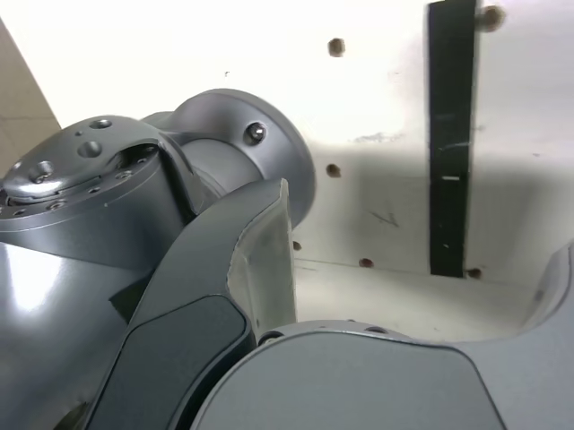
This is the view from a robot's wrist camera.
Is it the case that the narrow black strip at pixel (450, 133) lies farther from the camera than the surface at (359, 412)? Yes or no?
yes
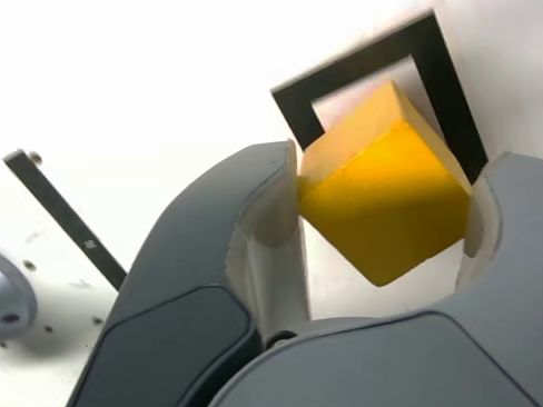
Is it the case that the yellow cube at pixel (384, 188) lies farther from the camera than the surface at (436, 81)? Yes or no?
no
